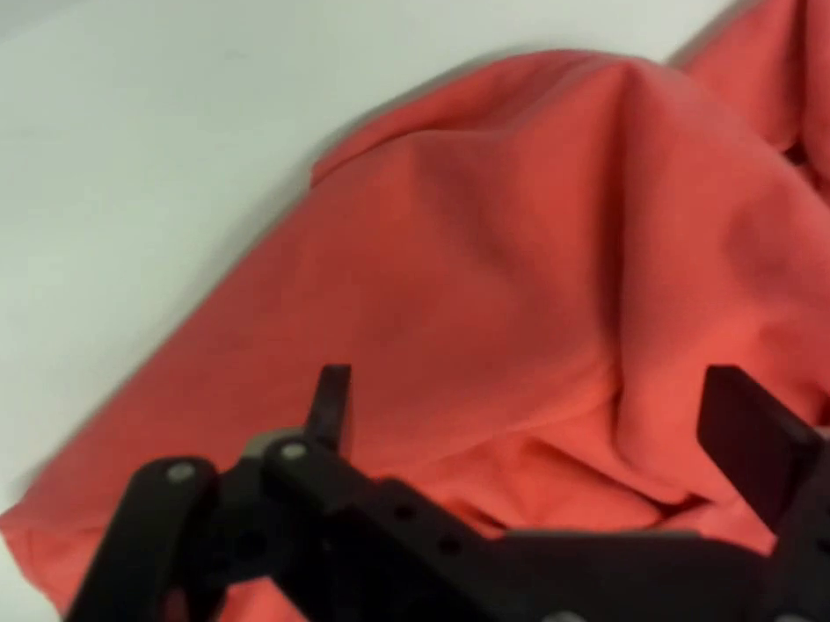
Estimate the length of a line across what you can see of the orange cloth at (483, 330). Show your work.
Physical span ≈ 14.7 cm
Opposite edges: (461, 78), (500, 523)
Apparent span = √((500 − 461)² + (523 − 78)²) = 447 px
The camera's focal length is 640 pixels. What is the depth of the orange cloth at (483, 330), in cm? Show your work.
Depth = focal length × physical span / apparent span = 640 × 14.7 / 447 = 21.0 cm
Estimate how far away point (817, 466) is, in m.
0.11
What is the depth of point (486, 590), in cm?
7.5
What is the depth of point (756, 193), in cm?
18.5
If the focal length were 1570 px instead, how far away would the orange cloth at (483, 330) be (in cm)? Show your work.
Depth = focal length × physical span / apparent span = 1570 × 14.7 / 447 = 51.6 cm
